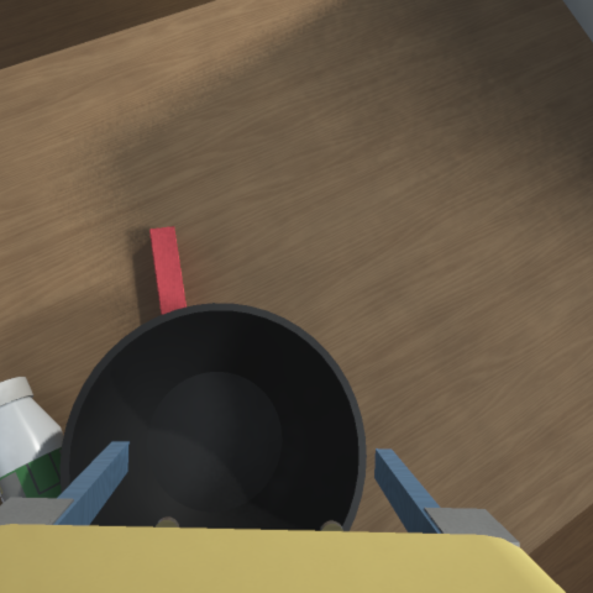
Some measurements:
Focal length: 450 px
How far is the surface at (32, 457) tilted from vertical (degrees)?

69°

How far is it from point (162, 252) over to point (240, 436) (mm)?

140 millimeters

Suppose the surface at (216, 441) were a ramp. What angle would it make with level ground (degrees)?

0°

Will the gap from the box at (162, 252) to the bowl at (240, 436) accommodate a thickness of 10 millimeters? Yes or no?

Yes

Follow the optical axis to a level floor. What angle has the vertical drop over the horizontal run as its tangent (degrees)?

72°

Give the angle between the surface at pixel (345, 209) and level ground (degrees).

0°

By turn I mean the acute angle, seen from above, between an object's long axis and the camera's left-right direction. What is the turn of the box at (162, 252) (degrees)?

79°

